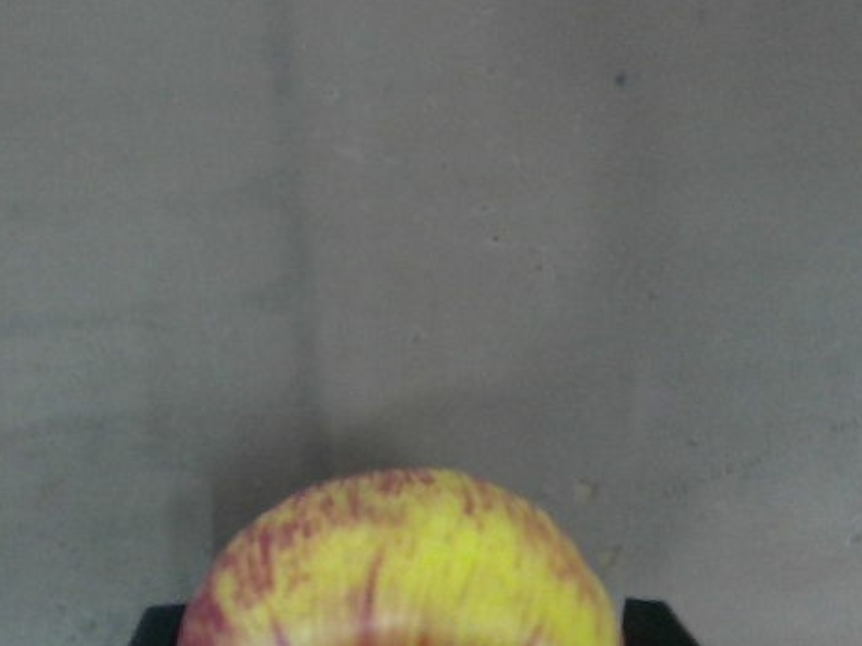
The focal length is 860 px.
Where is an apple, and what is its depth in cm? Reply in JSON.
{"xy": [406, 619], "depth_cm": 10.3}
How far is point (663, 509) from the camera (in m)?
0.165
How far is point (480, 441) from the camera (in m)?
0.163
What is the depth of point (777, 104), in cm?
16.0
